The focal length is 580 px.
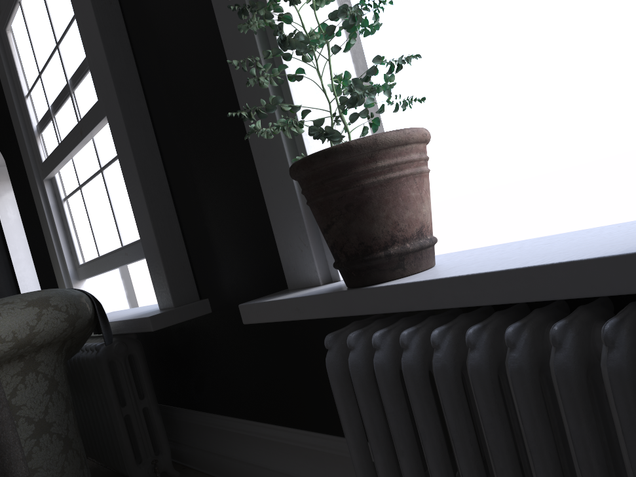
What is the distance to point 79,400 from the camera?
3386mm

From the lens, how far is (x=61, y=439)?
7.28 feet

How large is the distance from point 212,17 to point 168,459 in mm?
2193

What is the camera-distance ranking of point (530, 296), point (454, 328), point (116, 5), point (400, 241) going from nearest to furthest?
1. point (530, 296)
2. point (454, 328)
3. point (400, 241)
4. point (116, 5)

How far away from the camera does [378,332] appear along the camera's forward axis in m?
1.31

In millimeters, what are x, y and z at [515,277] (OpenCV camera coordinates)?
(367, 73, 1078)

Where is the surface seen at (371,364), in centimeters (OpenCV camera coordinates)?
(13, 30, 137)

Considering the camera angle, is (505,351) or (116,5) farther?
(116,5)

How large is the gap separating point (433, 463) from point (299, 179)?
735 millimetres

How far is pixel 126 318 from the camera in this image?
2.83 metres

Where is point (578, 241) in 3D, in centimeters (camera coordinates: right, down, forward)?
(55, 1, 122)

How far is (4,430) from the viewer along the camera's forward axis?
180 cm

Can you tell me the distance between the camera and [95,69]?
2.77m

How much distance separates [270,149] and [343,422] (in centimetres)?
87

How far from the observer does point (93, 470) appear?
11.8ft

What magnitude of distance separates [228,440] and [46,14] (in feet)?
8.28

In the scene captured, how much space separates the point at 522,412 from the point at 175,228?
6.65ft

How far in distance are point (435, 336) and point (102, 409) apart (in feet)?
8.00

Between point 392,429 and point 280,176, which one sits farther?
point 280,176

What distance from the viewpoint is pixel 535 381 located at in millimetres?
1017

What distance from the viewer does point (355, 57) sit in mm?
2074

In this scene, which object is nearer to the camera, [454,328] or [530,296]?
[530,296]

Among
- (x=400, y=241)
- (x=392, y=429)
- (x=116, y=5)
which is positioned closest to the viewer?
(x=392, y=429)
